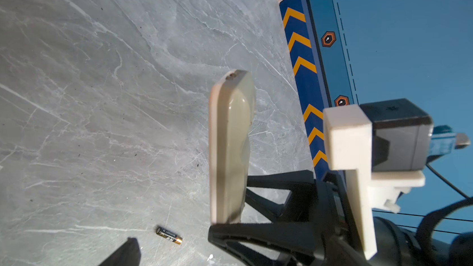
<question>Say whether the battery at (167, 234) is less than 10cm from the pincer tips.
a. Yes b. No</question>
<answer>b</answer>
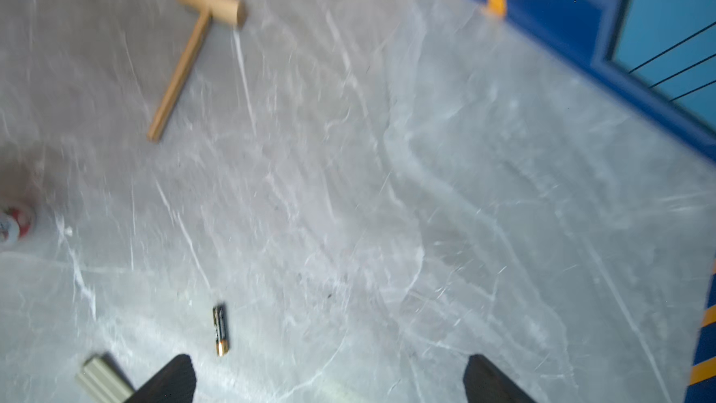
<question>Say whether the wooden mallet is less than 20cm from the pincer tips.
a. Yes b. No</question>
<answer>b</answer>
